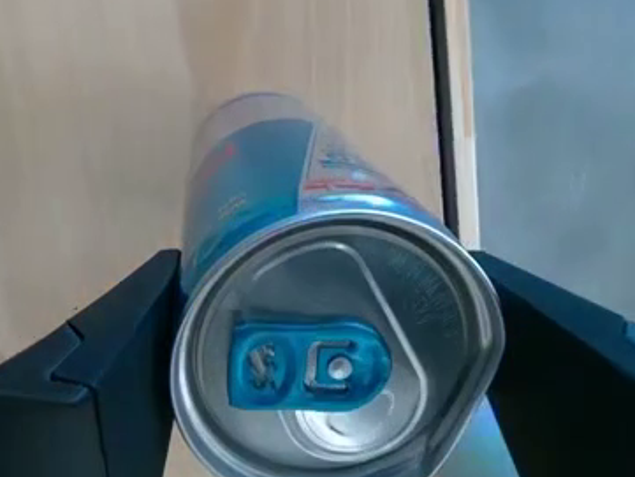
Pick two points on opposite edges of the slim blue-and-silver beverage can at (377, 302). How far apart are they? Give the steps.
Actual size ≈ 4.6 cm
Edges: (182, 284), (499, 314)
Size in pixels = √((499 − 182)² + (314 − 284)²) = 318 px
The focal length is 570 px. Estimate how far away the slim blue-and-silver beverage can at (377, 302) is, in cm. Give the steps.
Distance from the camera = focal length × actual size / size in pixels = 570 × 4.6 / 318 = 8.2 cm
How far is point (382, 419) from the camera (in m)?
0.083
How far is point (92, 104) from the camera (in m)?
0.210
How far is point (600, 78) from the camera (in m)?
1.345
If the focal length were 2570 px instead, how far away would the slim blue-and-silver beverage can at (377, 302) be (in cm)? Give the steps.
Distance from the camera = focal length × actual size / size in pixels = 2570 × 4.6 / 318 = 37.2 cm
